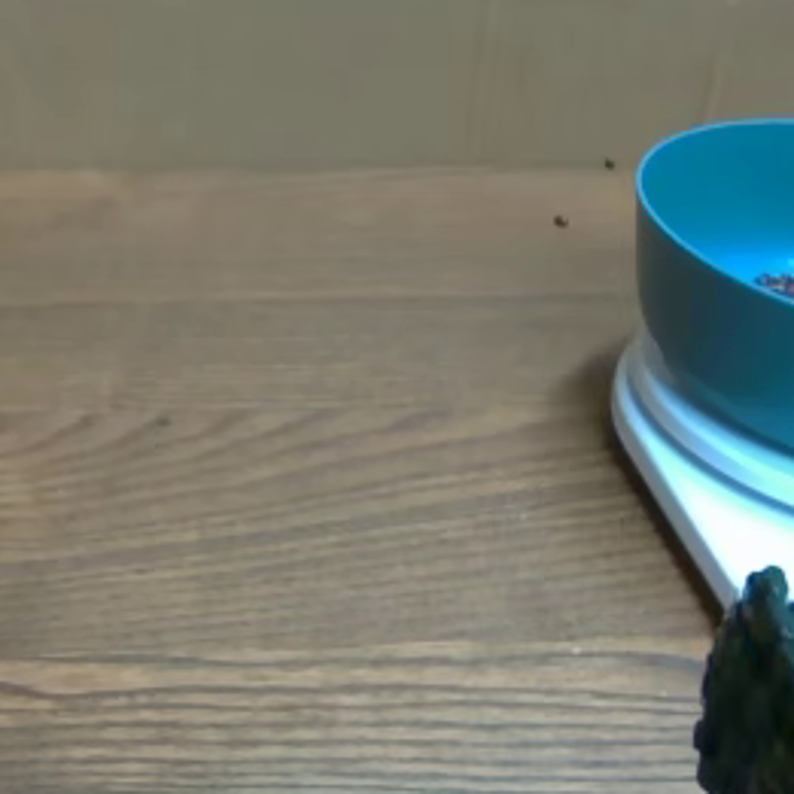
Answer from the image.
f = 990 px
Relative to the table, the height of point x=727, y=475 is 0.03 m.
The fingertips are 0.17 m off the table.
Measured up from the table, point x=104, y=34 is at 0.08 m.
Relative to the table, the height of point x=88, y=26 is 0.09 m.
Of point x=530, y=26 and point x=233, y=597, point x=233, y=597 is lower.
